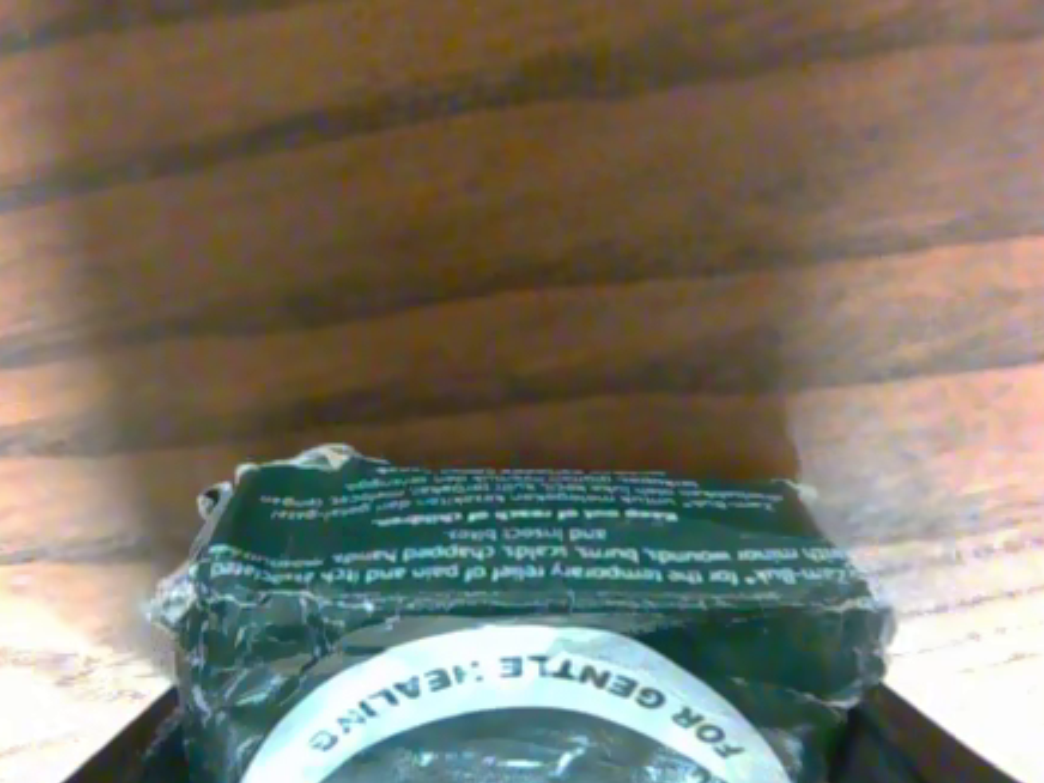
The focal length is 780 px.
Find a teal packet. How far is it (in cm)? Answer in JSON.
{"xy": [539, 662], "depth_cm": 6.4}
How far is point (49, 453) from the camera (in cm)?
8.7
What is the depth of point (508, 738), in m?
0.07
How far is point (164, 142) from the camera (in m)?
0.07
